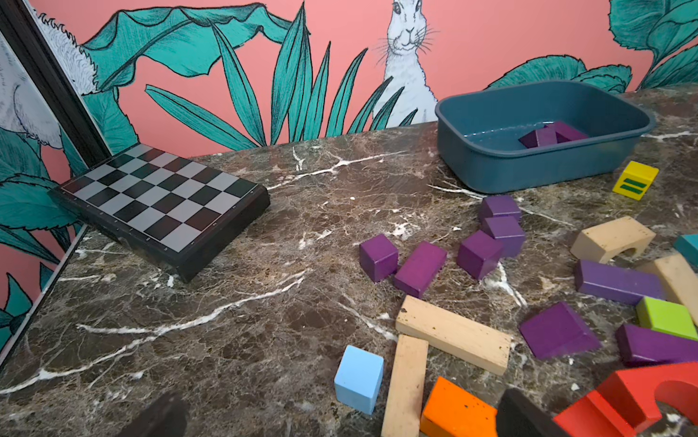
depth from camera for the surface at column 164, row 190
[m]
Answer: 0.41 m
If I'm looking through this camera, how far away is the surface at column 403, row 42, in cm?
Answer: 53 cm
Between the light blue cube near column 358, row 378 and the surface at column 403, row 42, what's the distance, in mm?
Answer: 494 mm
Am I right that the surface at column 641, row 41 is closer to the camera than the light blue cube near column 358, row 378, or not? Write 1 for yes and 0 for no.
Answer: 0
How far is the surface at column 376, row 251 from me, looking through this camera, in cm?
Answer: 32 cm
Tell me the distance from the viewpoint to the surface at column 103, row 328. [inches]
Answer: 12 in
